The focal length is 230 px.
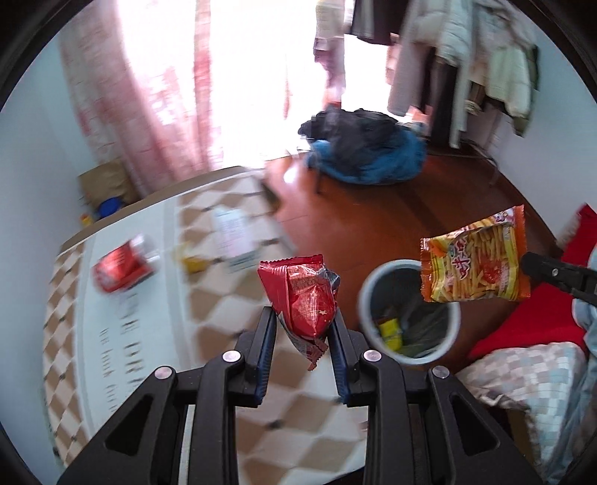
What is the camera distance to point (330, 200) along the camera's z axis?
102.0cm

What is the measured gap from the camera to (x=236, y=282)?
0.993 ft

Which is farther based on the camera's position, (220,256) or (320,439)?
(220,256)

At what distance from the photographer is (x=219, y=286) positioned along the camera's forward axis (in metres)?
0.300

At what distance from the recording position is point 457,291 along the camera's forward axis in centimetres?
16.2

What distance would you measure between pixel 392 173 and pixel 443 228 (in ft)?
1.177

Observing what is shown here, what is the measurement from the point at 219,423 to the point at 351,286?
765 mm

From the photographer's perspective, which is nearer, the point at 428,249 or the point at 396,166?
the point at 428,249

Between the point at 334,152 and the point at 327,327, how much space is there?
948 millimetres

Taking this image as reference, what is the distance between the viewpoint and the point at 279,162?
3.941 feet

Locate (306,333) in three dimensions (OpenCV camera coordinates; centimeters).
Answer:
(0.3, 3.3, 9.1)

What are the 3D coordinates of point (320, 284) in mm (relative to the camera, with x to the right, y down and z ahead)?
(10, 14, 103)

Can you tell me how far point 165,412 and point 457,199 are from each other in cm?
141.8

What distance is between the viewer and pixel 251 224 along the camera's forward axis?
0.362m

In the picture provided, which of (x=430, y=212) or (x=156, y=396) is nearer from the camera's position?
(x=156, y=396)

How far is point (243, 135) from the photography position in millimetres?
921

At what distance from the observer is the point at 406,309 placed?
2.039 ft
